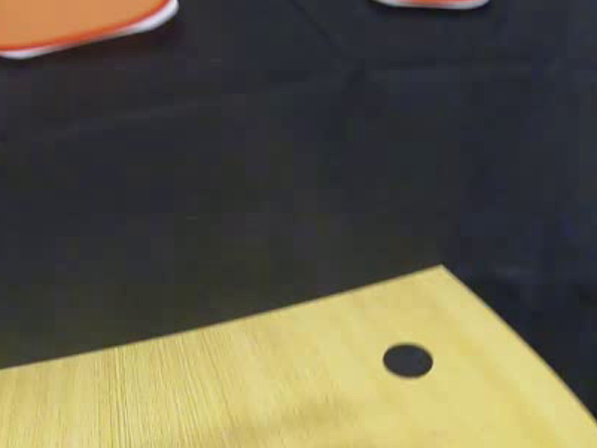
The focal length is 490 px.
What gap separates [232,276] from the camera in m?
0.480

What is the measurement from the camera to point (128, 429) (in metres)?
0.375

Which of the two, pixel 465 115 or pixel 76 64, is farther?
pixel 465 115

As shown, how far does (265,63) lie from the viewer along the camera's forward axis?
363 millimetres

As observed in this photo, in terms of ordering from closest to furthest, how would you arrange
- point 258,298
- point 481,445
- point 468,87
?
point 481,445, point 468,87, point 258,298

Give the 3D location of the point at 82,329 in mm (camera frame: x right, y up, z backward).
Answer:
(-223, -126, -451)

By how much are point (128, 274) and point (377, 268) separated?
0.275m

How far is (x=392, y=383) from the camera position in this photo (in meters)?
0.430

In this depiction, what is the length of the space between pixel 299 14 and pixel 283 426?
0.383 meters

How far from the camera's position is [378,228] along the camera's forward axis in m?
0.503

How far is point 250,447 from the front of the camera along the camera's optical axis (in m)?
0.362

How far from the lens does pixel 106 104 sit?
13.10 inches

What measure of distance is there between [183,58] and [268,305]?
1.020 feet

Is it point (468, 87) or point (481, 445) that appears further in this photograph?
point (468, 87)

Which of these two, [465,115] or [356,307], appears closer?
[465,115]

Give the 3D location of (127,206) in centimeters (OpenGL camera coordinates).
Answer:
(-14.4, 1.9, -38.9)

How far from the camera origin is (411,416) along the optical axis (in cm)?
39.0

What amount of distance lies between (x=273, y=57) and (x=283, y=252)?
21.8 cm

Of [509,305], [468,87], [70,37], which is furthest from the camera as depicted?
[509,305]

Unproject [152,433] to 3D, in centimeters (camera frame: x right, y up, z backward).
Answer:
(-11.8, -21.1, -37.1)

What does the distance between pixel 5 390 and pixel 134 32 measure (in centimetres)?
43.1

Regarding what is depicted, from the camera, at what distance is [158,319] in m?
0.479

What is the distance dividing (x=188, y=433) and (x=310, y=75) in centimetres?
36.0
